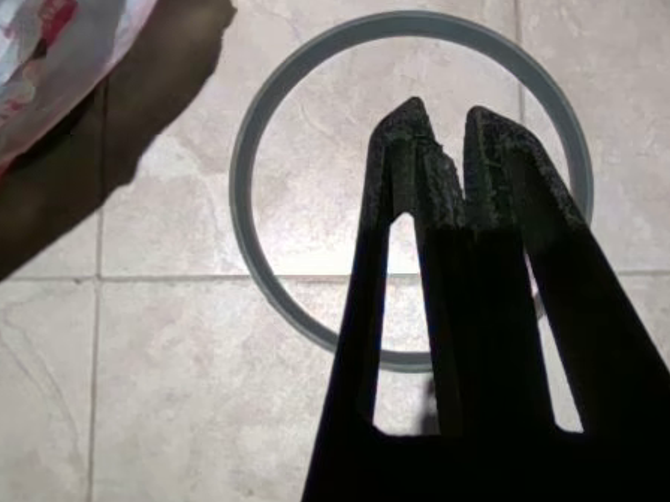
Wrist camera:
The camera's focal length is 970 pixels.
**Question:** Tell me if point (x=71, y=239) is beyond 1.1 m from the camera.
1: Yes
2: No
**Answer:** 2

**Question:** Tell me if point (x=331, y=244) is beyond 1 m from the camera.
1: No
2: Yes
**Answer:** 1

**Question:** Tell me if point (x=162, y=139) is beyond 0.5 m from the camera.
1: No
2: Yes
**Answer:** 2

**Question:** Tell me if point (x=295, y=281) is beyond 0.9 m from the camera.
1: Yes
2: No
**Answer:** 2

